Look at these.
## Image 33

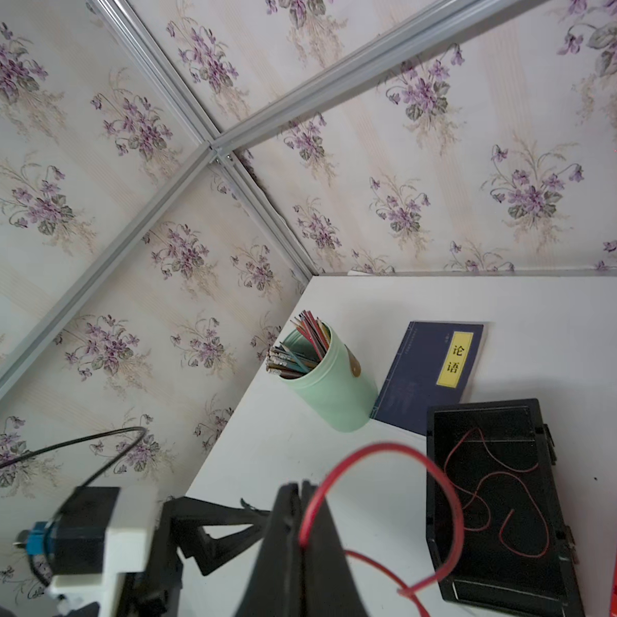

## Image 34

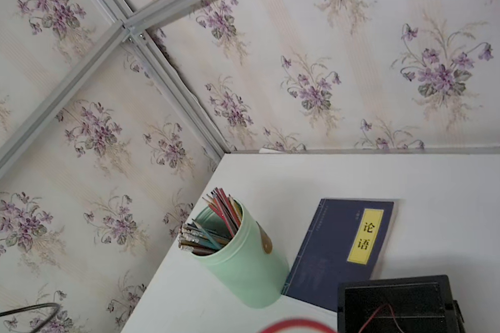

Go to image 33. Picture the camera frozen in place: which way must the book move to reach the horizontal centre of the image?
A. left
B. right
A.

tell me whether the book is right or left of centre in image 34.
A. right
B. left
A.

